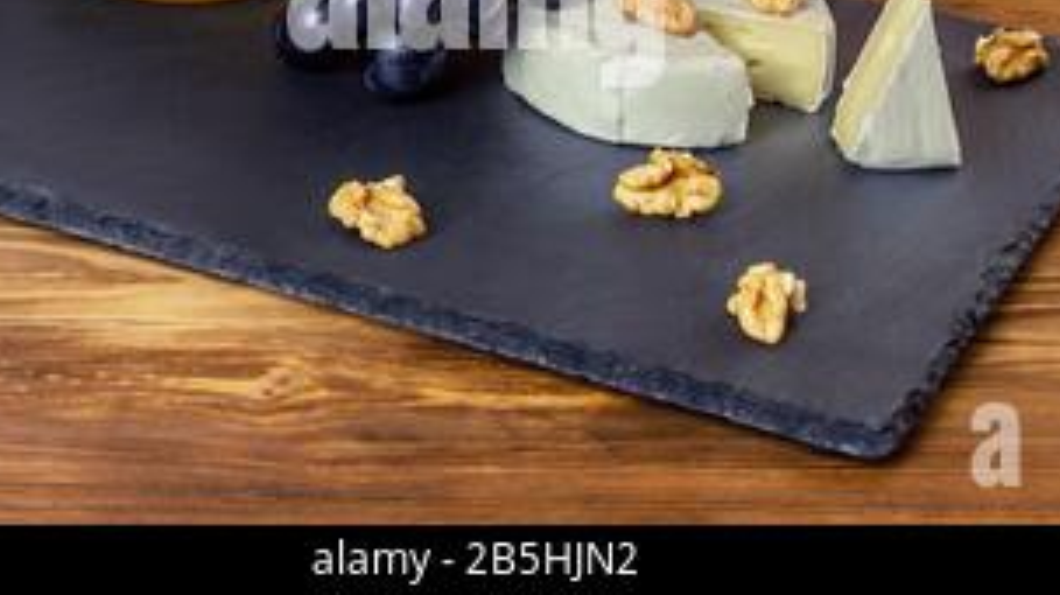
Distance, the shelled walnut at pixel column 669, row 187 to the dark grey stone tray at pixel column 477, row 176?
2.2 inches
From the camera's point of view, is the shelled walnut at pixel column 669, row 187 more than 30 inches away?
Yes
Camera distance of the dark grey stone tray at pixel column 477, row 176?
42.4 inches
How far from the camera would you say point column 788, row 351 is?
38.8 inches
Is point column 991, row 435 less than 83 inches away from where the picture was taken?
Yes
